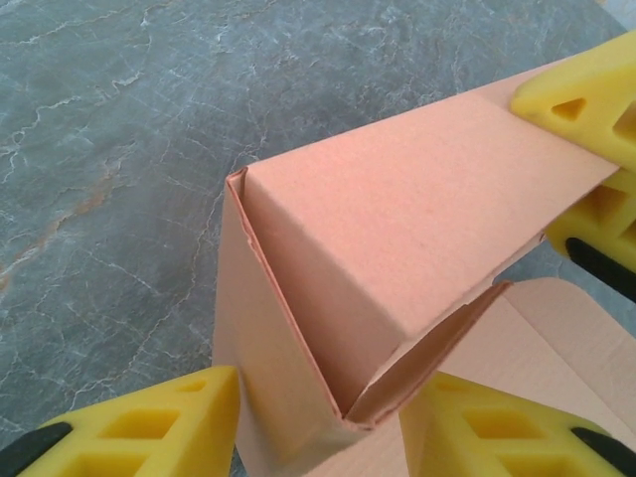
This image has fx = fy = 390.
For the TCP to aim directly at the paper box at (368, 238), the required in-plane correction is 7 mm to the right and 48 mm up.
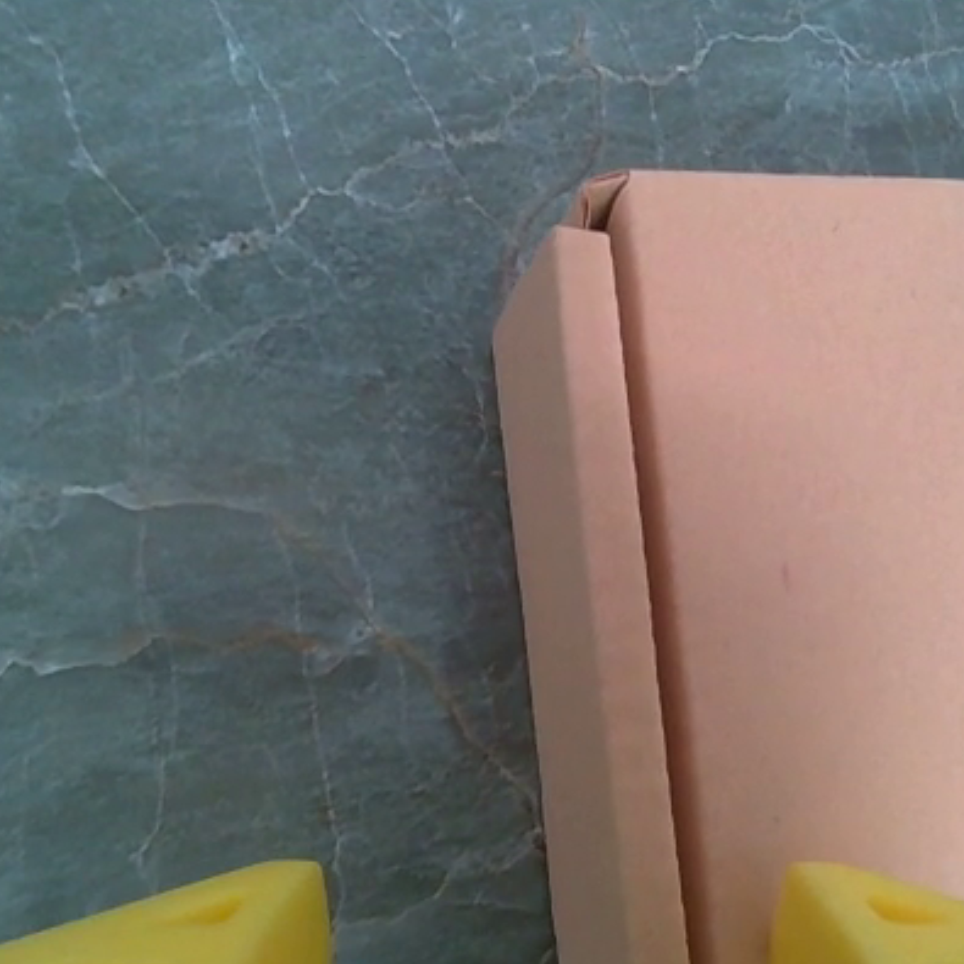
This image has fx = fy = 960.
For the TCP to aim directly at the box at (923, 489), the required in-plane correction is 41 mm to the right and 32 mm up.
